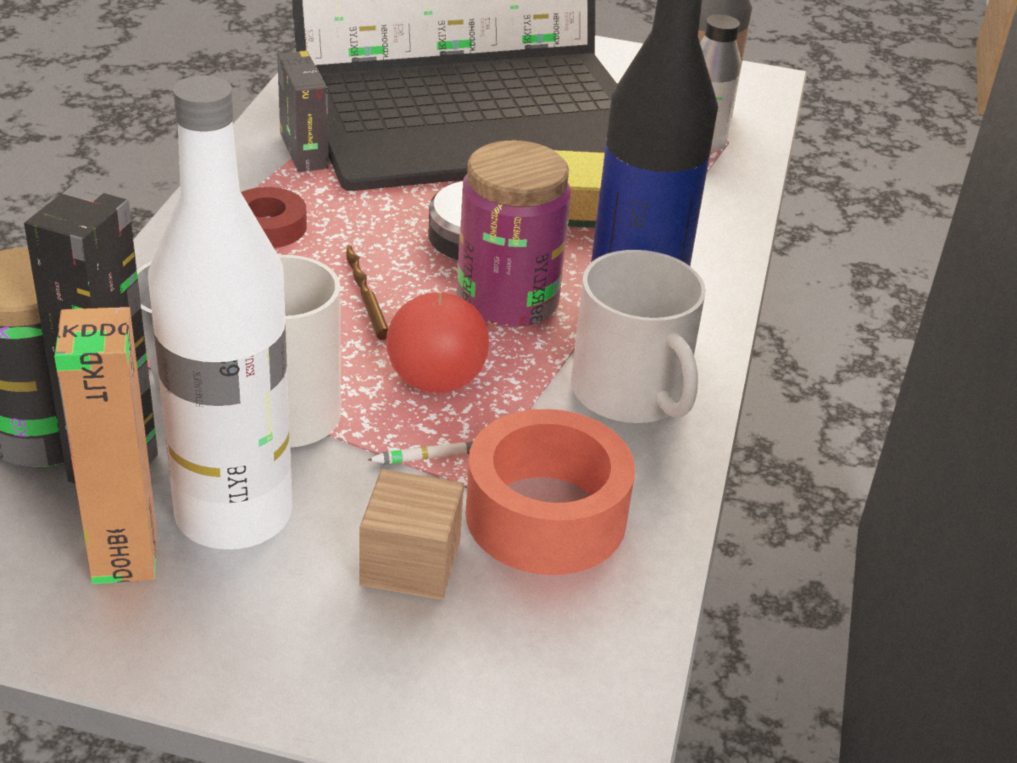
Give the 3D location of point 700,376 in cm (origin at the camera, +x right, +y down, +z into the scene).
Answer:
(14.4, -0.4, 107.5)

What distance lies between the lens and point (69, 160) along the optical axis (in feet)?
8.035

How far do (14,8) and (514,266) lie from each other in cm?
219.6

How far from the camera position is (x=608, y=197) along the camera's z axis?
1042mm

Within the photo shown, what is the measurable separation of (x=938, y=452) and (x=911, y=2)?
2.175 meters

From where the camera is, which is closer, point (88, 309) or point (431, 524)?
point (88, 309)

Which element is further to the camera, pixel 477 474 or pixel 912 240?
pixel 912 240

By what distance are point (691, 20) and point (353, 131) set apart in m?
0.431

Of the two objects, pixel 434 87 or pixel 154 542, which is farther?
pixel 434 87

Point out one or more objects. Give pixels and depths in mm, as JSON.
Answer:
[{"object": "bottle", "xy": [220, 339], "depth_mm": 800}]

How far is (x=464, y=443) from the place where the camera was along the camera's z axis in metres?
0.983

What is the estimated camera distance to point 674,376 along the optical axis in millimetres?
1011

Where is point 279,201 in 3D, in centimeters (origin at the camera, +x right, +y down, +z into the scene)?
(-19.1, -15.0, 119.2)

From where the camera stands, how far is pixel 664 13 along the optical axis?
3.157 feet

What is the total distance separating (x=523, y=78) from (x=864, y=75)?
169.8 centimetres

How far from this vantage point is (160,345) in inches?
32.32

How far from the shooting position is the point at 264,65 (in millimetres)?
2773

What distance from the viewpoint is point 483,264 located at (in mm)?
1068
